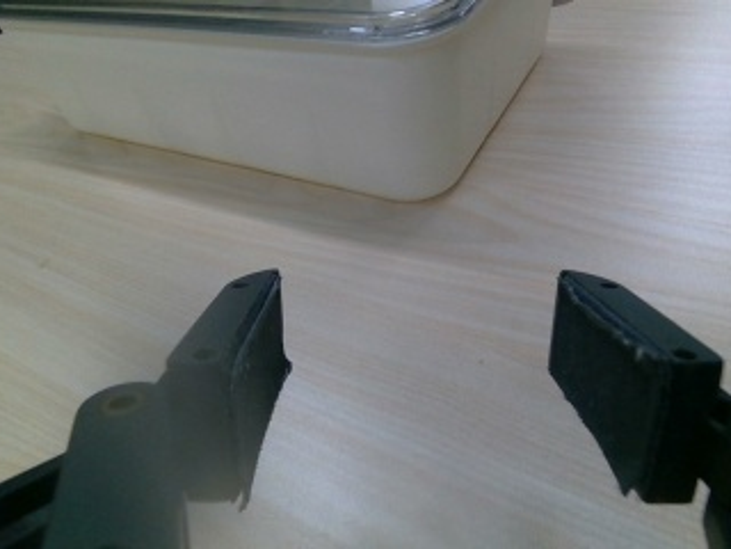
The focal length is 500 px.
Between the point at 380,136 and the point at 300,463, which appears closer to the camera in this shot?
the point at 300,463

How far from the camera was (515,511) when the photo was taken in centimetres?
13.2

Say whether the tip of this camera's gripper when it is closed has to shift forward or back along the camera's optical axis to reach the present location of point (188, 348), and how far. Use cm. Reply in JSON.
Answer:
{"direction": "back", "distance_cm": 3.9}

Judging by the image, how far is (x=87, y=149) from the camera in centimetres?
32.0

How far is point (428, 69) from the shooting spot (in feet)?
0.582

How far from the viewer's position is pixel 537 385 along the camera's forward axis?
15.6 cm

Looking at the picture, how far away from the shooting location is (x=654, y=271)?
179 mm

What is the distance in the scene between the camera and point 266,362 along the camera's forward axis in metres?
0.088

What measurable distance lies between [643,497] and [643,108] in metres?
0.239

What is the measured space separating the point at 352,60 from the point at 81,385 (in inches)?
6.19

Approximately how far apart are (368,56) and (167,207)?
0.461 ft

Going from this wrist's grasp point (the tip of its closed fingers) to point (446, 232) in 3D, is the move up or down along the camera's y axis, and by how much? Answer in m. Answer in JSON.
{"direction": "up", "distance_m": 0.026}

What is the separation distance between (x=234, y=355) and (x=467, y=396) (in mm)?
103

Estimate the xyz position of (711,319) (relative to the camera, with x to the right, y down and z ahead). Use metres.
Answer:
(0.115, 0.015, 0.162)

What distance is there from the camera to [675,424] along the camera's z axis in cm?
6.8

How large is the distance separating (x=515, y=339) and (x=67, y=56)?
0.893ft

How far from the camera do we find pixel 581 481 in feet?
0.440

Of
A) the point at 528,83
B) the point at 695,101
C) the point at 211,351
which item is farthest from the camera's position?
the point at 528,83

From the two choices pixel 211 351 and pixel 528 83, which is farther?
pixel 528 83

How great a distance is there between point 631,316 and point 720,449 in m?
0.022

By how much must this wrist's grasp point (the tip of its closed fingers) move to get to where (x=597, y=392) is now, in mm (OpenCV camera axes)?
(29, 12, -28)

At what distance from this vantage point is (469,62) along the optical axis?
194 millimetres

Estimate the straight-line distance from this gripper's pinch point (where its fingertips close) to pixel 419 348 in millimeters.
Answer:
64

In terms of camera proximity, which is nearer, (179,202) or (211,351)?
(211,351)

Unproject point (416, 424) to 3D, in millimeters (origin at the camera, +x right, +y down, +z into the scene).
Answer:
(16, 47, 154)

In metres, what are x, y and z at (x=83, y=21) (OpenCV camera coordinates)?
(-0.133, -0.119, 0.234)

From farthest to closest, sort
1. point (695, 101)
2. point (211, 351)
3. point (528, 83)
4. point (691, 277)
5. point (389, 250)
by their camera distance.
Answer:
point (528, 83) > point (695, 101) > point (389, 250) > point (691, 277) > point (211, 351)
